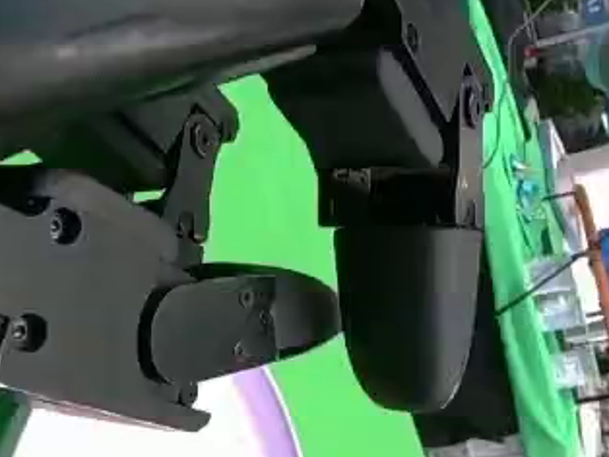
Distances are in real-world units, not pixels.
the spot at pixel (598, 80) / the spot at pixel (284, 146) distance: 1303 millimeters
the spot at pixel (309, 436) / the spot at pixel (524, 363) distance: 608 millimeters
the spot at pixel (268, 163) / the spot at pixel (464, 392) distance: 652 millimeters
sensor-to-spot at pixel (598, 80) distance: 1627 millimeters
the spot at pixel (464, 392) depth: 1041 millimeters
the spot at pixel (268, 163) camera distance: 500 millimeters
